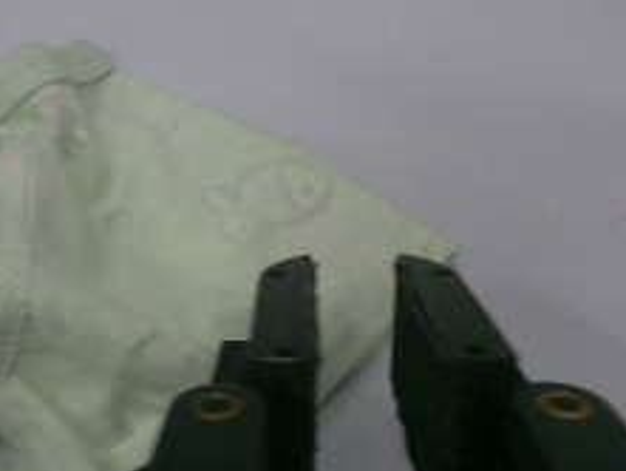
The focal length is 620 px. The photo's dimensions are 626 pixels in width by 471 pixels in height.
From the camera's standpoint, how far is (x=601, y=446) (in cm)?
6.0

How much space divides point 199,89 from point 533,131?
86mm

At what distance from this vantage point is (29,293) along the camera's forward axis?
0.097 m

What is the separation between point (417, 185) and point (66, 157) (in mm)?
80

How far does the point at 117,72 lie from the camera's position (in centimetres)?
16.5

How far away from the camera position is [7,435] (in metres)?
0.093

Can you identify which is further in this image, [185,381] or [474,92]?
[474,92]

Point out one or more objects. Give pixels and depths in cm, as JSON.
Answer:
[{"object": "green garment", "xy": [29, 279], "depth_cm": 9.8}]

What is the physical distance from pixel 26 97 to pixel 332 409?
4.29 inches

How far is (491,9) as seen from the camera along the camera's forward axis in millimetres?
179

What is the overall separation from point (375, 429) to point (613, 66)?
0.118 meters

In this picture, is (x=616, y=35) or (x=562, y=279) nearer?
(x=562, y=279)

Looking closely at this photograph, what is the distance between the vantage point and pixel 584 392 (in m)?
0.069

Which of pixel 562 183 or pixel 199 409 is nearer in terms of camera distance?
pixel 199 409

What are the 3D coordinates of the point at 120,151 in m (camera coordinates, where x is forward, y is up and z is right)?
(0.145, 0.020, -0.045)

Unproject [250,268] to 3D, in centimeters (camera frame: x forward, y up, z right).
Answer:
(11.9, -0.6, -1.2)

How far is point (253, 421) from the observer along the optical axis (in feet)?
0.213

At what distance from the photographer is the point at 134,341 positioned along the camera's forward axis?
9.7 centimetres
